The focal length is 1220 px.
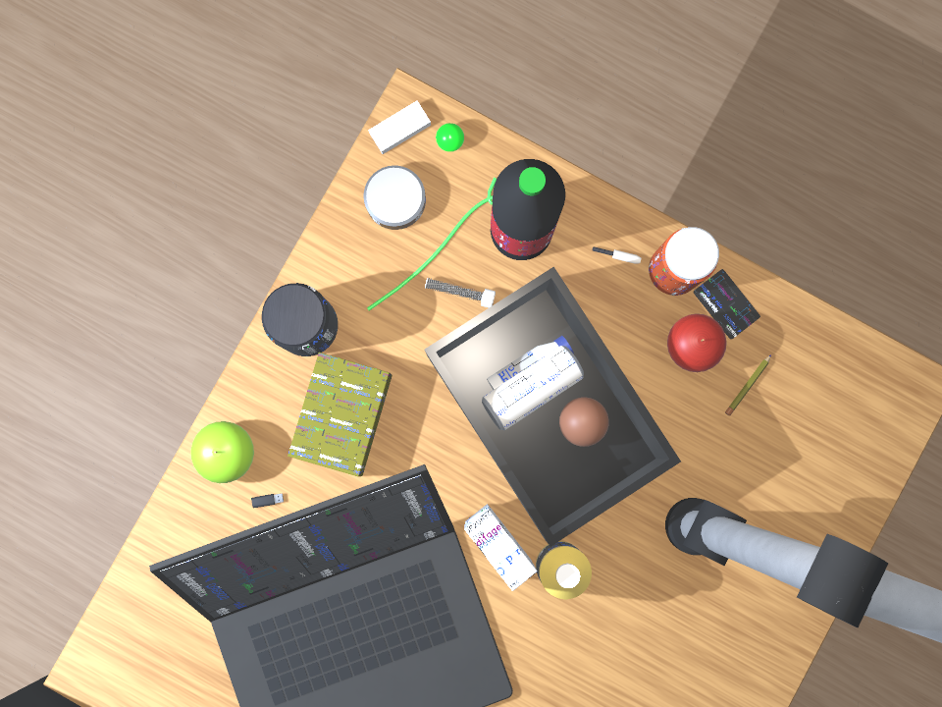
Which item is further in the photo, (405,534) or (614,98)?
(614,98)

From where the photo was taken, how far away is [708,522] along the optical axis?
4.889 feet

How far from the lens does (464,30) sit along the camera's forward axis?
2533 mm

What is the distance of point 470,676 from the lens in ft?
5.414

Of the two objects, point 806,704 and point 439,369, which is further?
point 806,704

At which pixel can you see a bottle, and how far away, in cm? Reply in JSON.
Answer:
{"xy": [526, 208], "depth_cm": 144.2}

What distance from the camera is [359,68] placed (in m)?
2.527

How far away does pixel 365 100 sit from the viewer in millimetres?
2521

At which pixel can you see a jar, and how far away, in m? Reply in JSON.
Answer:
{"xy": [684, 261], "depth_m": 1.560}

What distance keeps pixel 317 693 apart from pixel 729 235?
1324 mm

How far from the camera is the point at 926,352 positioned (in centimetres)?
247.8

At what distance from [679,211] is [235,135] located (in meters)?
0.927

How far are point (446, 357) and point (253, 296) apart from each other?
0.903 meters

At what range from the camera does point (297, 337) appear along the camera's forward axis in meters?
1.568

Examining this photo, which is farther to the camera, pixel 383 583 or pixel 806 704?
pixel 806 704

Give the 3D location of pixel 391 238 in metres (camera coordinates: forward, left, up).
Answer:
(1.711, 0.112, 0.162)

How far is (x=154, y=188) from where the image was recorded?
2.507 metres

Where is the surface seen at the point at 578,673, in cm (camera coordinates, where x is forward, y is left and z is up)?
(166.2, -14.6, -43.5)

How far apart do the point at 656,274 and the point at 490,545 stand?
1.430 ft
